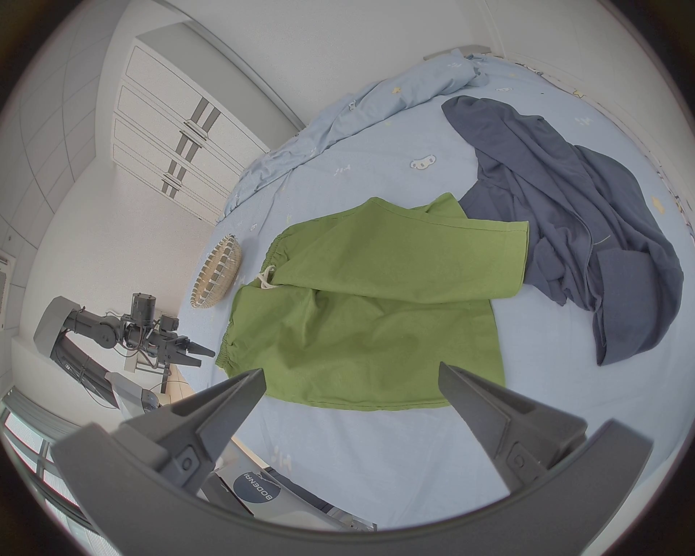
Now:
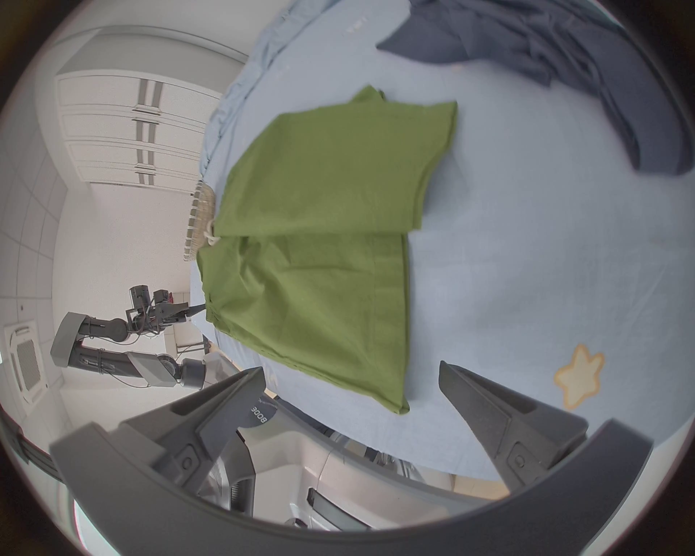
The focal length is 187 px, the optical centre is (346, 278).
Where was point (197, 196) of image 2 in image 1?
[227, 252]
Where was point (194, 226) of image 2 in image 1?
[216, 281]
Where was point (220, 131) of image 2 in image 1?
[257, 186]
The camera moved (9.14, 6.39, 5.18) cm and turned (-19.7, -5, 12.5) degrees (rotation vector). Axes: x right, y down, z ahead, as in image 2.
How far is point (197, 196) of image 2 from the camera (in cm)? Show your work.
In image 1: (227, 252)
Lens distortion: too large to triangulate
Estimated depth ~ 40.7 cm
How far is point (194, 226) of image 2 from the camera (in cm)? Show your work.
In image 1: (216, 281)
Lens distortion: too large to triangulate
Estimated depth ~ 41.2 cm
